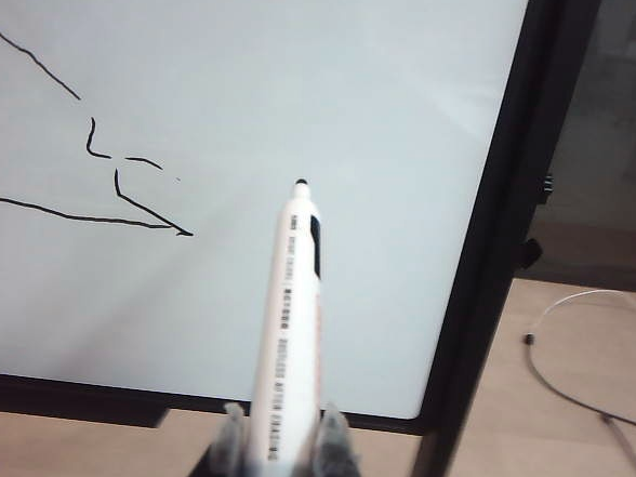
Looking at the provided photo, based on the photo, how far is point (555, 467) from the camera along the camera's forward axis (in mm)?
1173

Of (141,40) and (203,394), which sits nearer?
(141,40)

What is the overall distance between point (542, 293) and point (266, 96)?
2071 millimetres

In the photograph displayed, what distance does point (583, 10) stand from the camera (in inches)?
10.41

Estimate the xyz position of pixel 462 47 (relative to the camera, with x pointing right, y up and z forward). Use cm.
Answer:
(8.7, 11.5, 29.5)

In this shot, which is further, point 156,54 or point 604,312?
point 604,312

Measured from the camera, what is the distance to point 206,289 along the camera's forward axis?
0.384 metres

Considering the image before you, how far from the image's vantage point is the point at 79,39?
0.307 meters

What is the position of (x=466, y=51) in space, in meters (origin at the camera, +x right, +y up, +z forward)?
(0.090, 0.113, 0.296)

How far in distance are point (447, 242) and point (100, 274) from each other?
26.3 centimetres

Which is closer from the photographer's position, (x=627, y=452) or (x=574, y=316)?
(x=627, y=452)

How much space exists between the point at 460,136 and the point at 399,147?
39 millimetres

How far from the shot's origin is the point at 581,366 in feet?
5.379

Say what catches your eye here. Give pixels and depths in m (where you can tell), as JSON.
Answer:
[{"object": "thin cable", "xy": [559, 388]}, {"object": "pen", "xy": [288, 322], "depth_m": 0.118}]

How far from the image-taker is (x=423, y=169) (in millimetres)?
331

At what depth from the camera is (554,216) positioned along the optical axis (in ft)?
6.845

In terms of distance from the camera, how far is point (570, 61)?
0.920 ft

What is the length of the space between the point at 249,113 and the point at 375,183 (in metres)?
0.097
